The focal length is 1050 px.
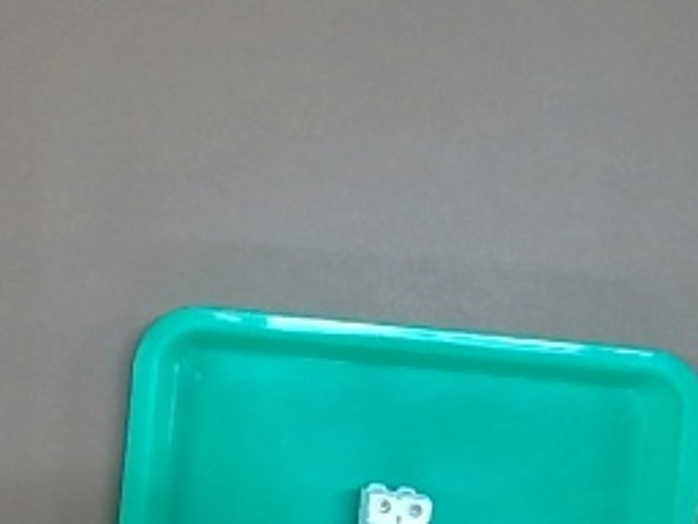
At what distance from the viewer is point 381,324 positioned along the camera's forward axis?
636 mm

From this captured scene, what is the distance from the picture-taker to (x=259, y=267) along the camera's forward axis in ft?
2.071

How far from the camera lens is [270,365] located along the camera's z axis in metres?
0.627

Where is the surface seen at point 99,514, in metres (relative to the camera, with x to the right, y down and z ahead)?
(-0.150, 0.151, 0.608)

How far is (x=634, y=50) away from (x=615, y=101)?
33 mm

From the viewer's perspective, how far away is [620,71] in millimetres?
664

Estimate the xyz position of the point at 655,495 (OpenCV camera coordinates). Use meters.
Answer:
(0.180, 0.139, 0.634)

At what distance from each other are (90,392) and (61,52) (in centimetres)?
20.4

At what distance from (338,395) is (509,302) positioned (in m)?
0.116

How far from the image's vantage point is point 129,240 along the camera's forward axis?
62.5 cm

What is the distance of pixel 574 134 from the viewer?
2.159ft

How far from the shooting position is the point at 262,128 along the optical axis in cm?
63.9

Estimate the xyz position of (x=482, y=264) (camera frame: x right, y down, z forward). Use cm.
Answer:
(7.8, 0.3, 64.5)

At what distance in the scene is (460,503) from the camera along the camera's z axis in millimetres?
632

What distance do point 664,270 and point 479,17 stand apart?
18.7 cm

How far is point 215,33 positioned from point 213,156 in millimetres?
73

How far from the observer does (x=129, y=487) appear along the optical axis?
0.594 m

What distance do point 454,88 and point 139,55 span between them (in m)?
0.189
